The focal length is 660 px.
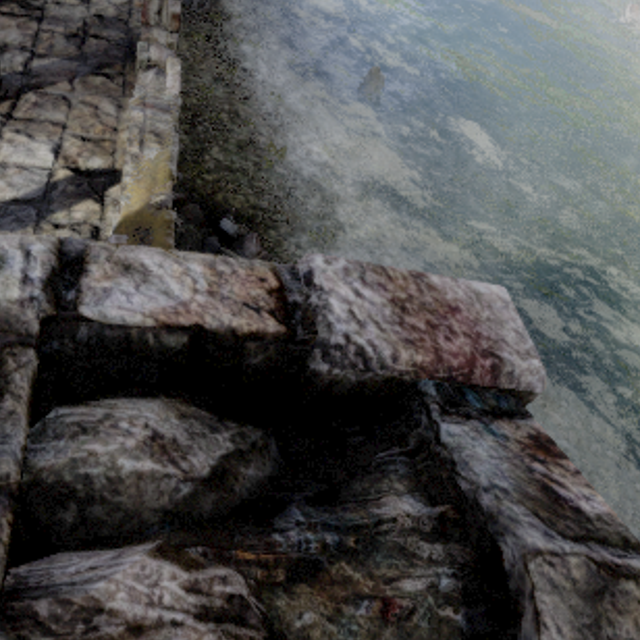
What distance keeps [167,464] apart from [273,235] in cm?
1264

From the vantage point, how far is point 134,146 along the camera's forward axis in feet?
26.6

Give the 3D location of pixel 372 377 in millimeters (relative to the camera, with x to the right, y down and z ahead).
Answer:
(104, 110, 1439)

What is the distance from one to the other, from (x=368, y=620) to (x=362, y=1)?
27384mm

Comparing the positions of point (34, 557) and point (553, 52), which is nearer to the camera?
point (34, 557)

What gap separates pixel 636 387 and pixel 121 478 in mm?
15494

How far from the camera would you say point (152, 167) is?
310 inches

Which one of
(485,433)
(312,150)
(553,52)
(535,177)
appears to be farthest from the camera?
(553,52)

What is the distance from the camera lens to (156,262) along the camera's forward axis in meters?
1.43

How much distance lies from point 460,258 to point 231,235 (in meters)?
6.26

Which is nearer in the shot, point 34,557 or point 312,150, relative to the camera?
point 34,557

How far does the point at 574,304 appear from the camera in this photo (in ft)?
53.2

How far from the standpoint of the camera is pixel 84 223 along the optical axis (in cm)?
879

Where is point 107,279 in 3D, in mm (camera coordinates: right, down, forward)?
(-450, -90, 1359)

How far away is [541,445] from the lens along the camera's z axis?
1.41m

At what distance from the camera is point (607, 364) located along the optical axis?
49.6ft

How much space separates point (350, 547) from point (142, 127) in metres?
8.10

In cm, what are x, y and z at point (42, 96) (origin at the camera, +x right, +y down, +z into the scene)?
(-460, -371, 1026)

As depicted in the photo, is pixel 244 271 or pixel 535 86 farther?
pixel 535 86

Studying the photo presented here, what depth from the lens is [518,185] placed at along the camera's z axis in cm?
1913

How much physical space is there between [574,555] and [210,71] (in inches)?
690

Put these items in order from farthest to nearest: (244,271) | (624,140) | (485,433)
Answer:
(624,140) → (244,271) → (485,433)

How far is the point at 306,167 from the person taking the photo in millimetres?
15955
